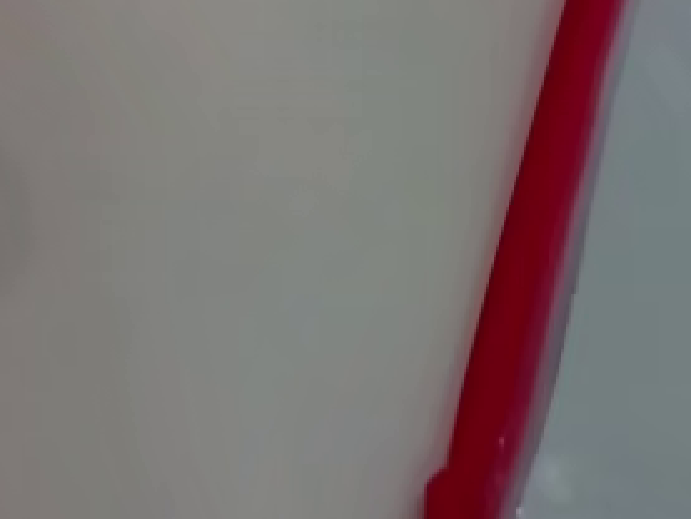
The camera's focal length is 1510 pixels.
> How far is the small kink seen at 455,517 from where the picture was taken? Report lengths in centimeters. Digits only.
22.6
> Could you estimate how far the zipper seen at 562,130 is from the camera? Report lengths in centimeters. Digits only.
28.2
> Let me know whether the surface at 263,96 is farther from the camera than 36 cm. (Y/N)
N
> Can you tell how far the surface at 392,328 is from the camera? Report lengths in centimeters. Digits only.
24.2
